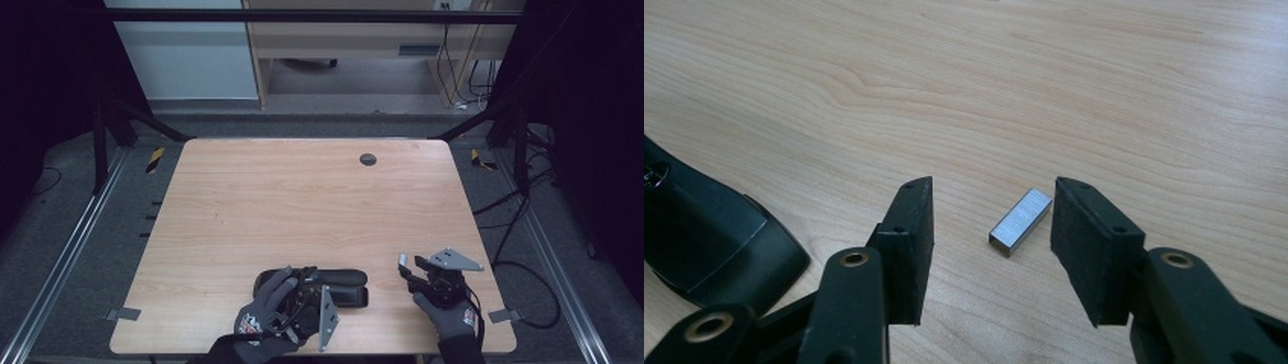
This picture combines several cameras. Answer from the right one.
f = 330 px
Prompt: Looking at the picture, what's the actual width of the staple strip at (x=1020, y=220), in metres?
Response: Approx. 0.013 metres

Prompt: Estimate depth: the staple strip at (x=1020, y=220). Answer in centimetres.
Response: Approx. 15.7 centimetres

